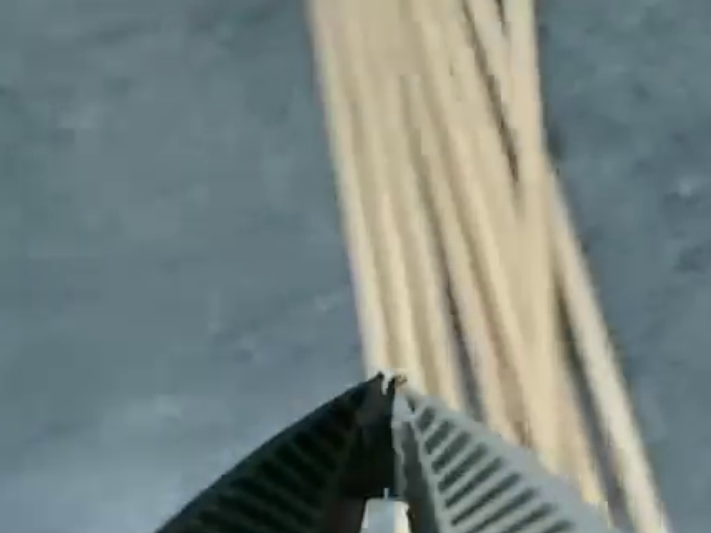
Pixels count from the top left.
Relative to the camera, the point at [190, 357] sits at a depth of 7 inches.
The point at [556, 240] lies at roughly 7 inches from the camera.
In terms of distance to the camera, between the point at [70, 503] and the point at [645, 260] the larger belongs to the point at [70, 503].
